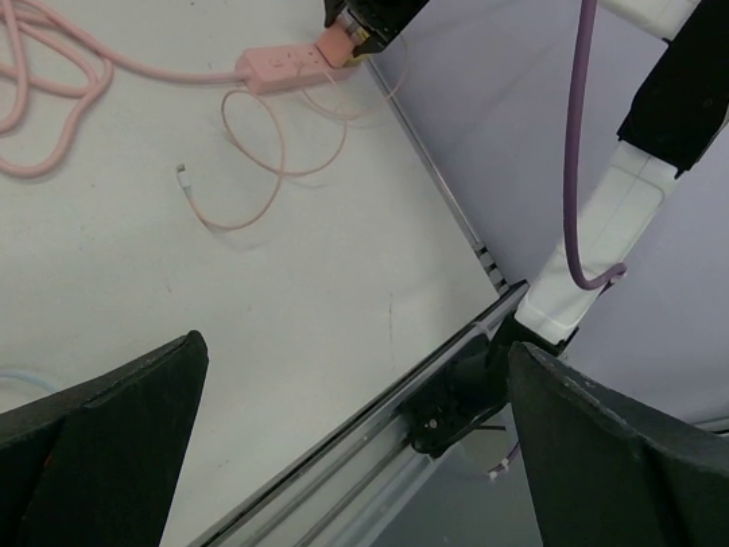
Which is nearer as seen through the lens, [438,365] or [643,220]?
[643,220]

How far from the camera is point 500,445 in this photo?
2.085 feet

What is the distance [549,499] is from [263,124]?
55.7 centimetres

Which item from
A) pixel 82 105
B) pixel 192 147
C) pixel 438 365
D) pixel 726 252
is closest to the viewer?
pixel 82 105

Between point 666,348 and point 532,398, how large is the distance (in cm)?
73.8

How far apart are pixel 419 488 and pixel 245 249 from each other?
296 mm

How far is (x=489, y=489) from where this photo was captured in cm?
59.1

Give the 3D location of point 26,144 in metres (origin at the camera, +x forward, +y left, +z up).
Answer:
(0.415, 0.263, 0.100)

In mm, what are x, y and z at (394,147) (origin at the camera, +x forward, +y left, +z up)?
(759, -43, 180)

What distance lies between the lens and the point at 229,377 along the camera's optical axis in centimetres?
44.6

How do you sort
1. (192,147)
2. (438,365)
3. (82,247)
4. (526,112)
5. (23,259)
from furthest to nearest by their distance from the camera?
(526,112), (438,365), (192,147), (82,247), (23,259)

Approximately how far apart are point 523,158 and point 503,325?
344mm

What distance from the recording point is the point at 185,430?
0.134 m

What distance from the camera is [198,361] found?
0.145 metres

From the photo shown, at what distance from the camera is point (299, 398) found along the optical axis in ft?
1.584

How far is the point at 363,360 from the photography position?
0.553 m

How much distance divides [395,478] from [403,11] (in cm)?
50.1

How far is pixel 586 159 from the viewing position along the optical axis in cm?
72.8

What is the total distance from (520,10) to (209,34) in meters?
0.416

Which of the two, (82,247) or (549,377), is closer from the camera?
(549,377)

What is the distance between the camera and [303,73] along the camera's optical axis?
647 millimetres

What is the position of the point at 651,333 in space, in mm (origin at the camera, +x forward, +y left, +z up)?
(748, -416, -87)
